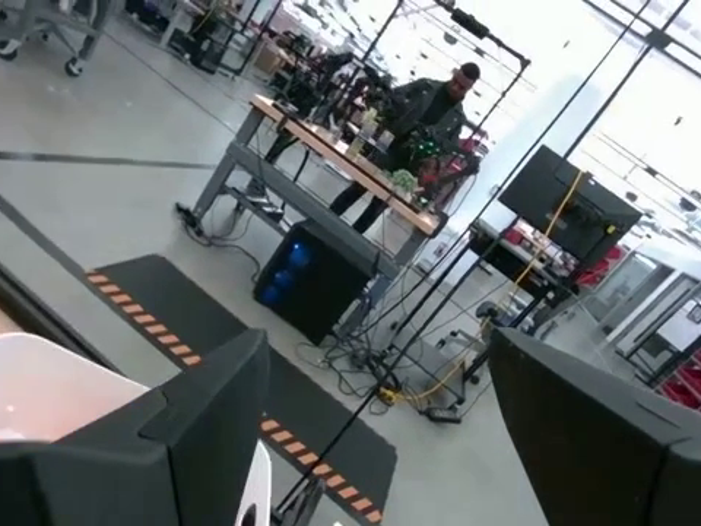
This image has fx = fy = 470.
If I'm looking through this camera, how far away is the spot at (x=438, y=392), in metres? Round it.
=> 2.85
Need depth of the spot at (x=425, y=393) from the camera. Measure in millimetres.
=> 2750
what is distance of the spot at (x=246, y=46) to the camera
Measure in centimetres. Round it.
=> 472
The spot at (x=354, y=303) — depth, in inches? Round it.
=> 99
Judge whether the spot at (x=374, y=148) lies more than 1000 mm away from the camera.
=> Yes
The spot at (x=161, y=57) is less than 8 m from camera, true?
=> Yes
